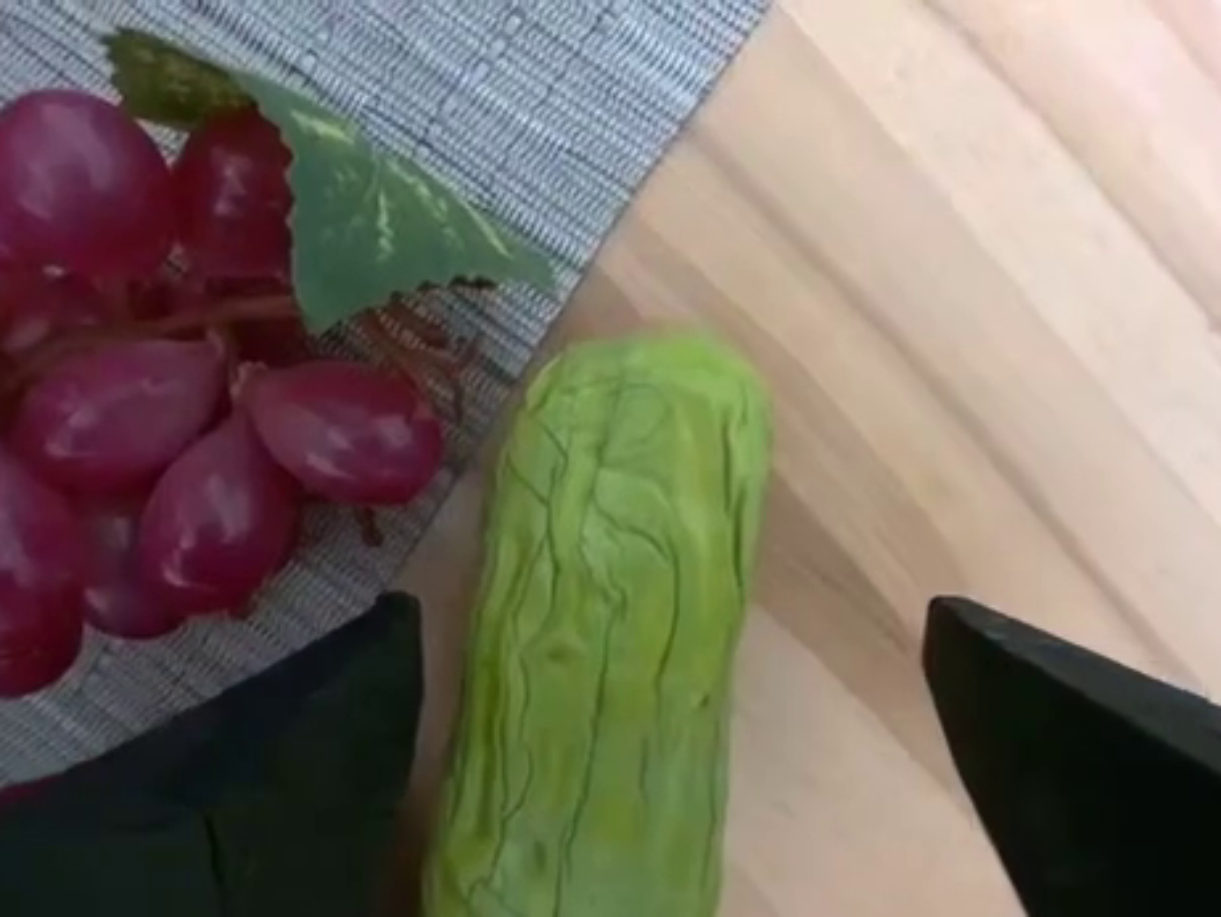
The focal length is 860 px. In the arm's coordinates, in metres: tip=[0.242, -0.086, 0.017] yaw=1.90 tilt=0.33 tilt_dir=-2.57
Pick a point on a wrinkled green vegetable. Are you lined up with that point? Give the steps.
Wrinkled green vegetable: pixel (601, 635)
Where the gripper would land: (690, 625)
Error right in the picture ≈ -0.011 m
Error up in the picture ≈ 0.001 m
Picture right, in the arm's axes = (cos(yaw), sin(yaw)) = (cos(1.90), sin(1.90)) = (-0.323, 0.946)
Picture up, in the arm's axes = (-sin(yaw), cos(yaw)) = (-0.946, -0.323)
Move = error right × picture right + error up × picture up = -0.011 × (-0.323, 0.946) + 0.001 × (-0.946, -0.323) = (0.003, -0.011) m
Goal = tip + move = (0.242, -0.086) + (0.003, -0.011) = (0.245, -0.097) m
Distance to move = √(0.003² + (-0.011)²) = 0.011 m
Lined up (within 0.02 m)? 0.011 < 0.02, so yes
